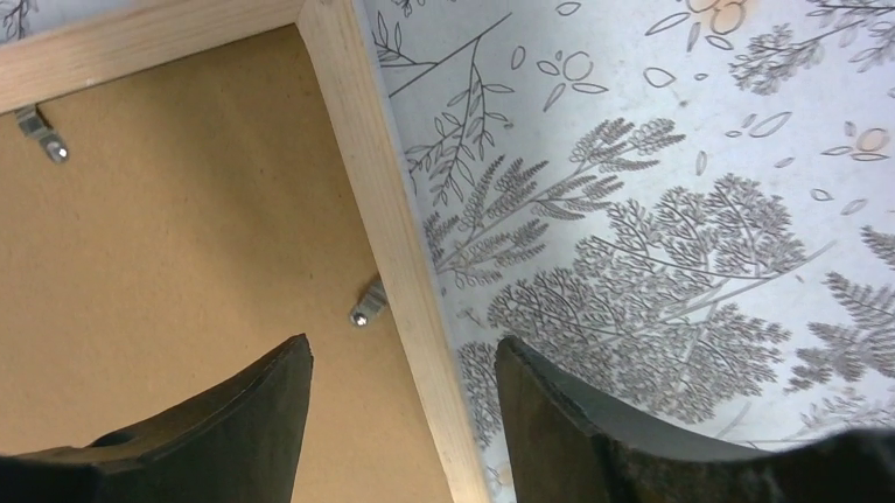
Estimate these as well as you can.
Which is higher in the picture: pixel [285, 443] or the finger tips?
the finger tips
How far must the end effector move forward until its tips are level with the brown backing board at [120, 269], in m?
about 0.040 m
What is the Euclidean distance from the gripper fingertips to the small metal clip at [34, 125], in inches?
about 5.3 in
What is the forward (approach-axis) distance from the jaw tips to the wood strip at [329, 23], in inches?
about 2.3 in
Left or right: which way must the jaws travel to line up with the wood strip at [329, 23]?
left
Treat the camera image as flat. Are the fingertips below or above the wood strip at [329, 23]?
below
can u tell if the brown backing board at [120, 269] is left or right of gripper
left
